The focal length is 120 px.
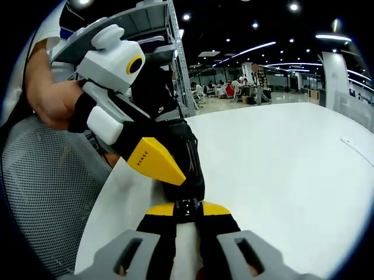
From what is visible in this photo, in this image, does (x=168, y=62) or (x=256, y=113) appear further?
(x=168, y=62)

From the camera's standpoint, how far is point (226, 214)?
7.9 cm

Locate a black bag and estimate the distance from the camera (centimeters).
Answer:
(186, 156), 11.7 centimeters

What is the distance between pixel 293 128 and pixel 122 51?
40.0 cm

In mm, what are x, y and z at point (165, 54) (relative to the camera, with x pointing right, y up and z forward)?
(-200, 761, 828)

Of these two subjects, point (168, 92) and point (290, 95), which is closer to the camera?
point (168, 92)

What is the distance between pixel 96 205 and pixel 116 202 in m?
0.04

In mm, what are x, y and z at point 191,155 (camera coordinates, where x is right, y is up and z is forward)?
(3, -11, 119)

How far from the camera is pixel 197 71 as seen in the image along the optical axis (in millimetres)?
5449

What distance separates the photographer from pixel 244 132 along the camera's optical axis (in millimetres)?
283

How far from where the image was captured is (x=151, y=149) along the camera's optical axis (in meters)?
0.09

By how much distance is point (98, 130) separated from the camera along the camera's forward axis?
0.08m

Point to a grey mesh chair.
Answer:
[41,192]

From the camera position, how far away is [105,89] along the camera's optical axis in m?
0.10

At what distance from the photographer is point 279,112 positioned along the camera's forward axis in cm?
39.8

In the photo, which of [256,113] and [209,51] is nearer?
[256,113]

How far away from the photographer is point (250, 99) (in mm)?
3793

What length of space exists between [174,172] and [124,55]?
131 millimetres

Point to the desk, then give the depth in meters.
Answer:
(281, 174), 0.136 meters

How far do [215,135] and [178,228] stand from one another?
0.23 meters
